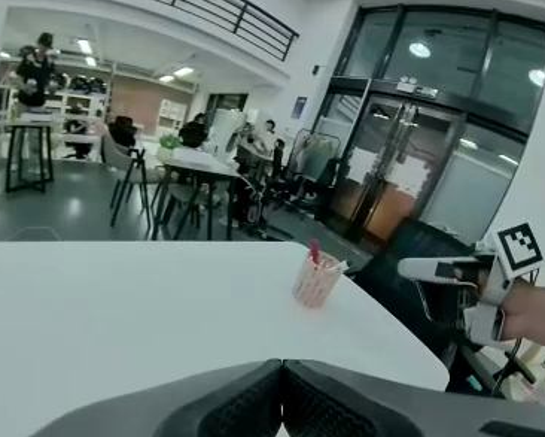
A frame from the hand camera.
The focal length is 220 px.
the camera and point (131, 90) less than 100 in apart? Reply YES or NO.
NO
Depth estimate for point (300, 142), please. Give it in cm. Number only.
431.8
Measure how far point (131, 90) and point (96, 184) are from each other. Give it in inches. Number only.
155.1
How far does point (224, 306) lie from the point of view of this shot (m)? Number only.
0.380
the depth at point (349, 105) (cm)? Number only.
401.1
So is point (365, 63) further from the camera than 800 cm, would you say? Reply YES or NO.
NO
